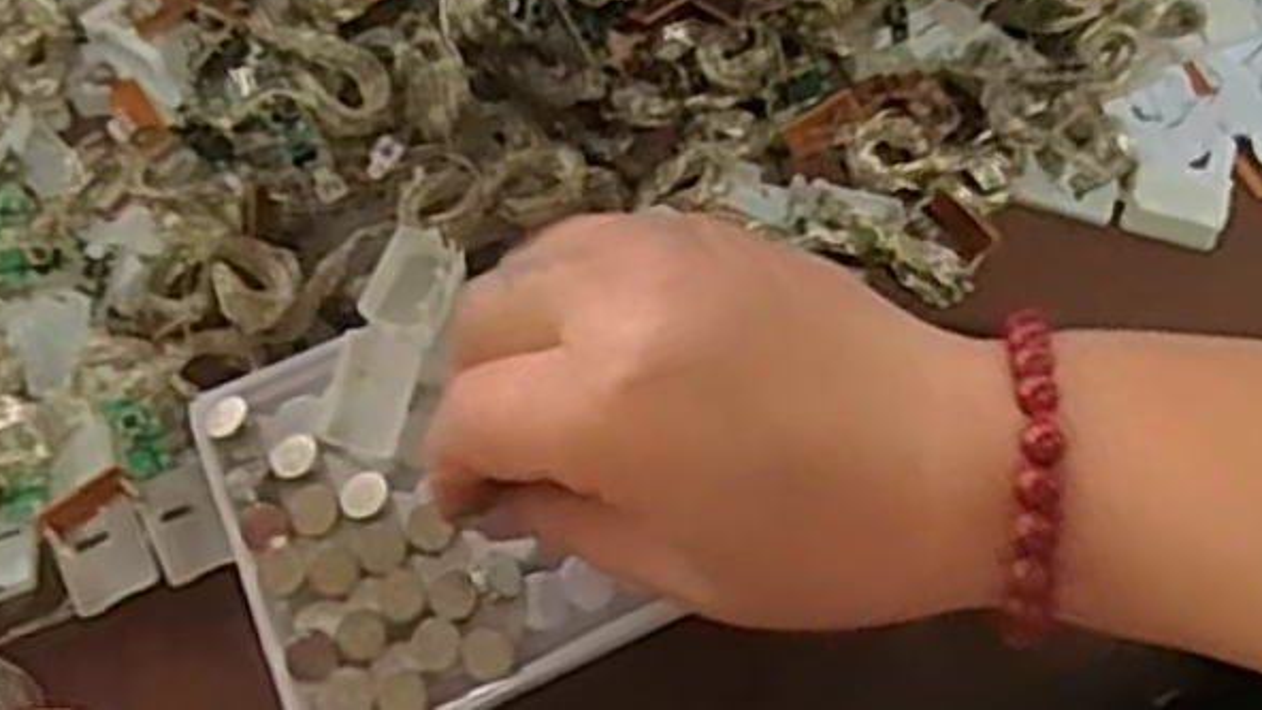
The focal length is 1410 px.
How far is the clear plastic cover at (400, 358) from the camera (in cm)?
34.2
